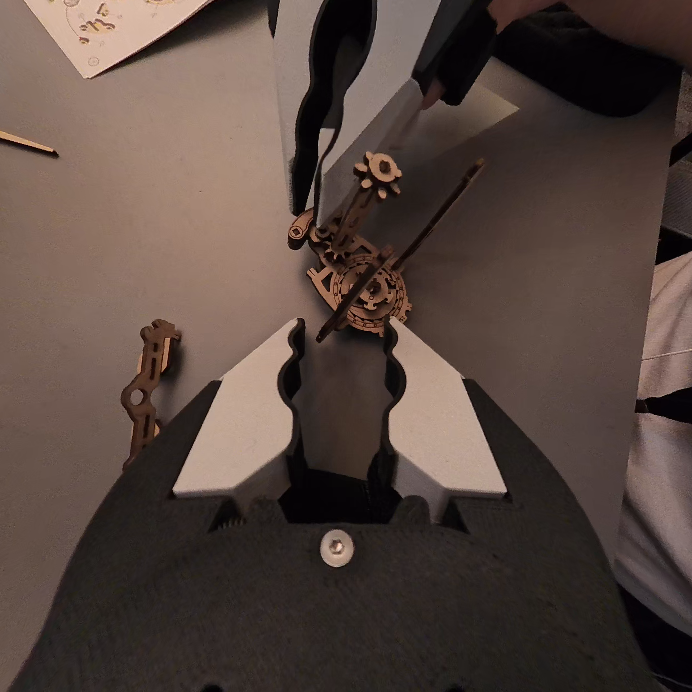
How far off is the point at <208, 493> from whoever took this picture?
I'd estimate 0.063 m.

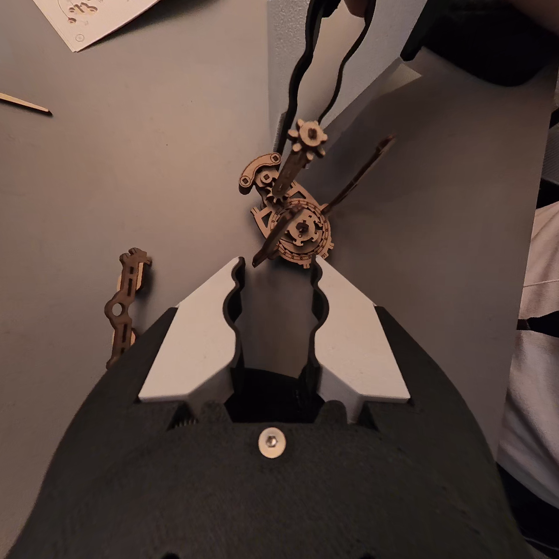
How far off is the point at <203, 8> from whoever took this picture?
I'd estimate 0.199 m.

